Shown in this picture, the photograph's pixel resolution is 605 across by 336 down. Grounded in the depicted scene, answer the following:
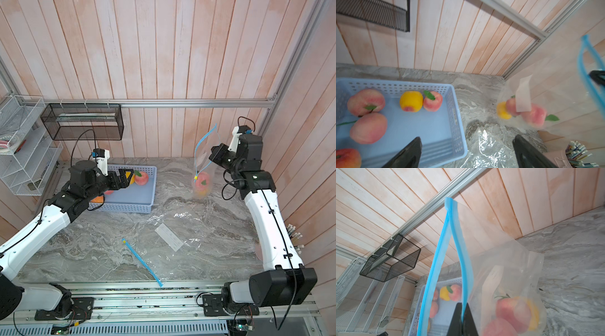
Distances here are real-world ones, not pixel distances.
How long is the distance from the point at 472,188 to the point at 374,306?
84.0cm

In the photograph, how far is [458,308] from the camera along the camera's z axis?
0.275 ft

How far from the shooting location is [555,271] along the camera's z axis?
39.7 cm

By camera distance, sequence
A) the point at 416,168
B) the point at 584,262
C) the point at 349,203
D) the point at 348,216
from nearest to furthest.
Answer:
1. the point at 416,168
2. the point at 584,262
3. the point at 349,203
4. the point at 348,216

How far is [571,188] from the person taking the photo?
356 mm

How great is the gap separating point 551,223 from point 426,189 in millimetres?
522

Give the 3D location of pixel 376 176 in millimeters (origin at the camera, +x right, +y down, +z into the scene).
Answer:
(-327, -243, 333)

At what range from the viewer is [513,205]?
1.339 ft

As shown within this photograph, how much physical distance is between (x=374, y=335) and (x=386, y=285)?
0.897 ft

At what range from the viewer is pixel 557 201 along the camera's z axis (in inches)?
15.35

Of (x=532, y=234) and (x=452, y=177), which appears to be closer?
(x=452, y=177)

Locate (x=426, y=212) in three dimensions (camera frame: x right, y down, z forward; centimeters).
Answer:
(-18.0, -15.1, 41.5)

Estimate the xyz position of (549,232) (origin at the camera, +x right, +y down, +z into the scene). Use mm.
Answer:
(337, -78, 471)

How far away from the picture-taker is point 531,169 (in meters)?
0.32

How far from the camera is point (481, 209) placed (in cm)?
42.9

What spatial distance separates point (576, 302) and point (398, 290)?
92.2 cm

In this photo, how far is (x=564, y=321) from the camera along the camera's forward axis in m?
0.33

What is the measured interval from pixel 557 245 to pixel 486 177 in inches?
14.31

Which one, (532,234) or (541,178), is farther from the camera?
(532,234)

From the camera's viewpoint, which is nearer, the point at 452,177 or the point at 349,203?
the point at 452,177

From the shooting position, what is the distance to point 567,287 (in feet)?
1.19

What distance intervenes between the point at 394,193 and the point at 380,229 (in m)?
0.24

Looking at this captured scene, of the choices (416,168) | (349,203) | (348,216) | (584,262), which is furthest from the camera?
(348,216)
